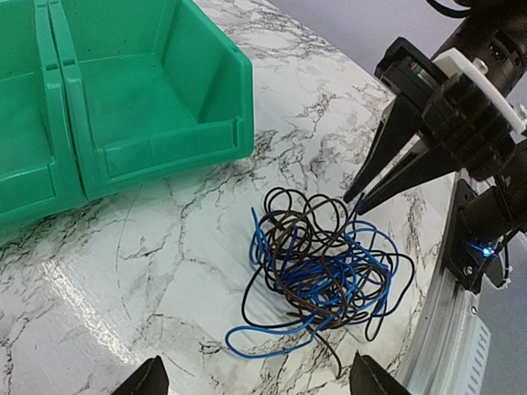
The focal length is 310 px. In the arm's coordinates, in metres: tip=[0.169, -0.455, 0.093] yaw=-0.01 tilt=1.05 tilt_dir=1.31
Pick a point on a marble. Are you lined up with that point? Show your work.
Marble: at (123, 280)
Going straight down, the gripper lands at: (203, 380)
Offset right in the image ≈ -0.052 m
Offset up in the image ≈ 0.053 m
Image right, in the arm's axes = (cos(yaw), sin(yaw)) = (cos(-0.01), sin(-0.01)) = (1.000, -0.010)
Image up, in the arm's axes = (-sin(yaw), cos(yaw)) = (0.010, 1.000)
Move = offset right * image right + offset up * image up = -0.052 * (1.000, -0.010) + 0.053 * (0.010, 1.000) = (-0.051, 0.054) m
New position = tip + move = (0.169, -0.455) + (-0.051, 0.054) = (0.118, -0.401) m
Length of the move = sqrt((-0.051)^2 + 0.054^2) = 0.074 m
Lined up (within 0.02 m)? 0.074 >= 0.02, so no
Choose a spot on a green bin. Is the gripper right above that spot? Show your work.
Green bin: at (159, 84)
Going straight down, the gripper lands at: (203, 380)
Offset right in the image ≈ -0.061 m
Offset up in the image ≈ 0.234 m
Image right, in the arm's axes = (cos(yaw), sin(yaw)) = (cos(-0.01), sin(-0.01)) = (1.000, -0.010)
Image up, in the arm's axes = (-sin(yaw), cos(yaw)) = (0.010, 1.000)
Move = offset right * image right + offset up * image up = -0.061 * (1.000, -0.010) + 0.234 * (0.010, 1.000) = (-0.059, 0.235) m
New position = tip + move = (0.169, -0.455) + (-0.059, 0.235) = (0.110, -0.220) m
Length of the move = sqrt((-0.059)^2 + 0.235^2) = 0.242 m
Lined up (within 0.02 m)? 0.242 >= 0.02, so no
